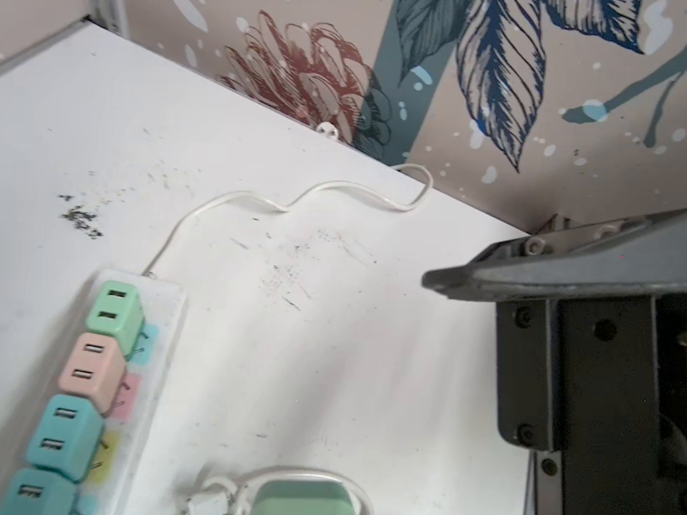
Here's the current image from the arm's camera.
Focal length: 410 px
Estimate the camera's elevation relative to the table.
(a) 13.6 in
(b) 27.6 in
(a)
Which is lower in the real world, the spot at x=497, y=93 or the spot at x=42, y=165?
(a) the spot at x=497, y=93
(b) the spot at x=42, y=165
(b)
